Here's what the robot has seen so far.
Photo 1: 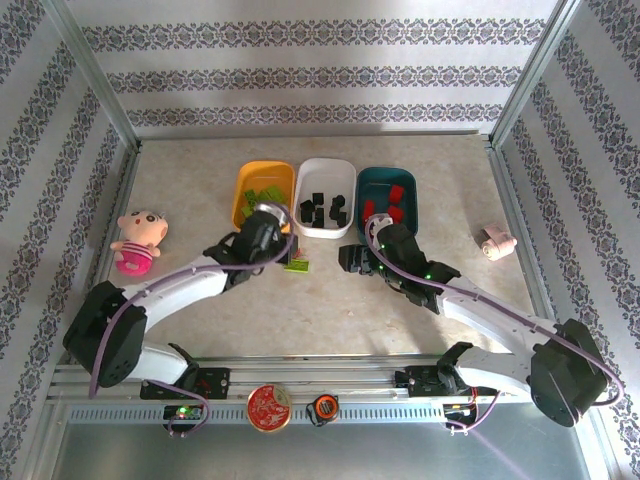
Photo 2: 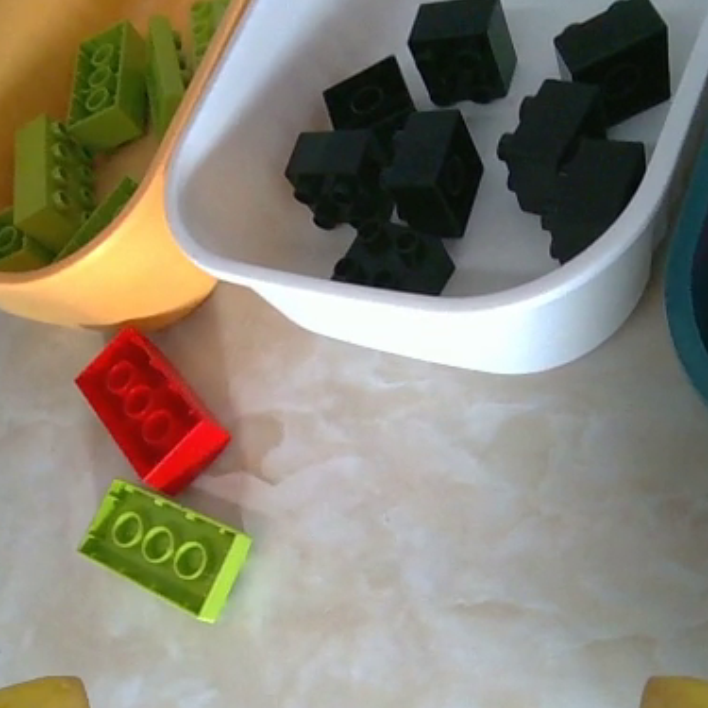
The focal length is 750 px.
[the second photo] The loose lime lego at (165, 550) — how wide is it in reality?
It measures about 31mm.

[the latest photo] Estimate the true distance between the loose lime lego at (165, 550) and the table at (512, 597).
I'd say 123mm.

